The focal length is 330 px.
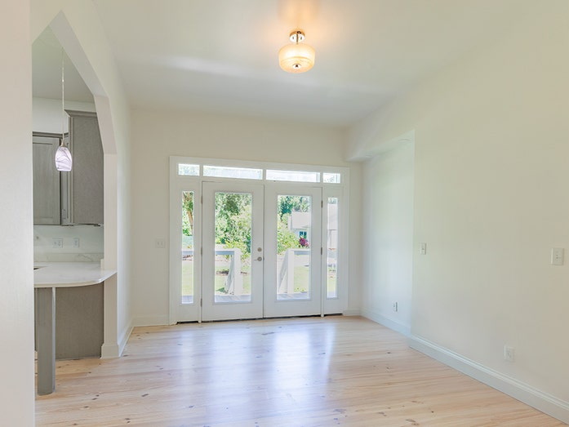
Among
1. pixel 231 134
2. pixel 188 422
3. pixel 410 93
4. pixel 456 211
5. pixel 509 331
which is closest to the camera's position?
pixel 188 422

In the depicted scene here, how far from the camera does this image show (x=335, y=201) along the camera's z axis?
206 inches

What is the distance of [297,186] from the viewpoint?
5.04m

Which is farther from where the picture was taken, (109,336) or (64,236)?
(64,236)

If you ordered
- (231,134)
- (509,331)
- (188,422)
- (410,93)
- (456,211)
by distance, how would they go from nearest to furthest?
1. (188,422)
2. (509,331)
3. (456,211)
4. (410,93)
5. (231,134)

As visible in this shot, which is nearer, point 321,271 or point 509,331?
point 509,331

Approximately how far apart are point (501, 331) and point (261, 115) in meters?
3.80

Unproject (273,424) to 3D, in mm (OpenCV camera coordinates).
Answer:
(-72, 1438, 2230)

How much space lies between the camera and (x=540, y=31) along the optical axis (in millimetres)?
2473

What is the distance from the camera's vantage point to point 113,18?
8.56 feet

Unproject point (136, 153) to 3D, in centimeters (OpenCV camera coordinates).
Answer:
(-202, -83, 446)

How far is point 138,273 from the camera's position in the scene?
14.5 feet

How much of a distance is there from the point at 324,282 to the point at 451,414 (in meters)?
2.81

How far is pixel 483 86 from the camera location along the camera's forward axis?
2.96 metres

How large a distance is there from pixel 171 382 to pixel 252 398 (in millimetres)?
770

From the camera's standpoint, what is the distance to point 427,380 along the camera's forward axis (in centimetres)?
296

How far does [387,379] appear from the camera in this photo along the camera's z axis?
295 cm

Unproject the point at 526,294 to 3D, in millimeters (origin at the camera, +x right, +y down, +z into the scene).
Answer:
(1888, 631, 2565)

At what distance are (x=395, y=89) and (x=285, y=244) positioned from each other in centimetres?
259

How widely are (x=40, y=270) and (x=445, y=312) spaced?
413 cm

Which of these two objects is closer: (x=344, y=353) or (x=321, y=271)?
(x=344, y=353)

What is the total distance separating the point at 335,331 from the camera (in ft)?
14.2

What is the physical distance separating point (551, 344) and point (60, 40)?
393cm
